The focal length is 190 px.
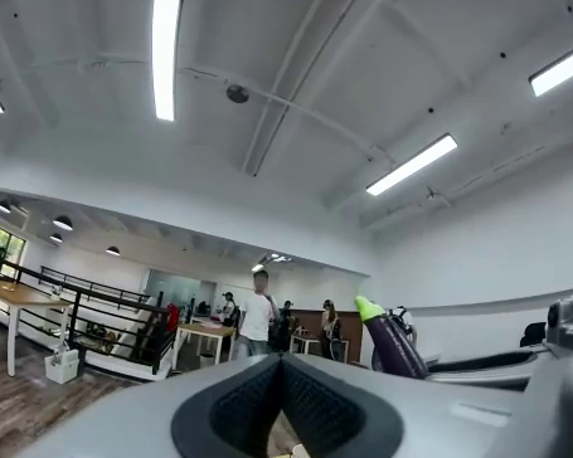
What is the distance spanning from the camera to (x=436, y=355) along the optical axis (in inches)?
81.54

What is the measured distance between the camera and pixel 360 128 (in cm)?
233.8

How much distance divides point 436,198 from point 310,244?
7.698 feet

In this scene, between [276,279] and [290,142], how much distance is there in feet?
17.881

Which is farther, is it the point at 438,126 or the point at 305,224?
the point at 305,224

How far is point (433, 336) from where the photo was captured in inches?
90.44

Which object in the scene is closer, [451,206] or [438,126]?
[438,126]

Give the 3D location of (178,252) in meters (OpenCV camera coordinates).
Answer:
(-3.501, 0.669, 5.619)

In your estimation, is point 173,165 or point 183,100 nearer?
point 183,100

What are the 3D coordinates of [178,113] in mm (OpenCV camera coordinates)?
(-1525, -1717, 2392)

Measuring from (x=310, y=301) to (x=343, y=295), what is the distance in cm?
136.5

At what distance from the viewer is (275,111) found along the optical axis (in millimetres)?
2295

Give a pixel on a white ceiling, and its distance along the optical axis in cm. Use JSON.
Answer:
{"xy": [300, 96], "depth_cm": 201.9}

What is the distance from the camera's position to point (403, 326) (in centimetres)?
212.4

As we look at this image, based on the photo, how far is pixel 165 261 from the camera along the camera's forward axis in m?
5.441

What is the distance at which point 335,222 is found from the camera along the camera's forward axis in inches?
148.00

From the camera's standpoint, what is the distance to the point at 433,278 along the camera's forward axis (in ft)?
8.688

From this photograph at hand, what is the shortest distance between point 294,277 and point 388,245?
3.809 meters
